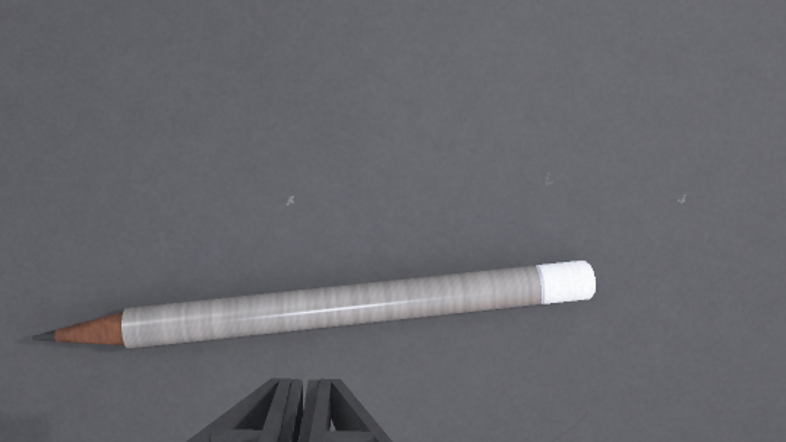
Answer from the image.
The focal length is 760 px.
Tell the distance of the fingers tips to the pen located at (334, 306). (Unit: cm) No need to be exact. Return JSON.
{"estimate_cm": 6}
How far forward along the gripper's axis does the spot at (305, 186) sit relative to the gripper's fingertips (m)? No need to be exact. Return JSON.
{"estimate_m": 0.07}
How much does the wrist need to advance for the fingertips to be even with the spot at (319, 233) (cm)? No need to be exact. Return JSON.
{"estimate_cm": 7}
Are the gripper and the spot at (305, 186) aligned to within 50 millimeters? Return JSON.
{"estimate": true}
